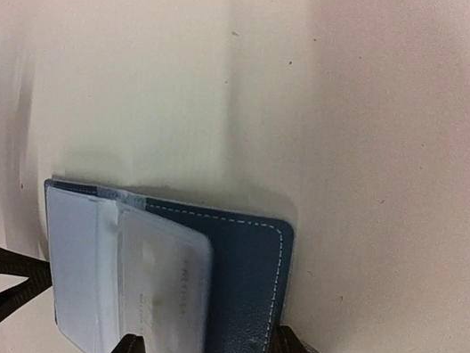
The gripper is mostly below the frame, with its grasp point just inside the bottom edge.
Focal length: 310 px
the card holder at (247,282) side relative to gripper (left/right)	Right.
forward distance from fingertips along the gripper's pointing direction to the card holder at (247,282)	1.6 centimeters.
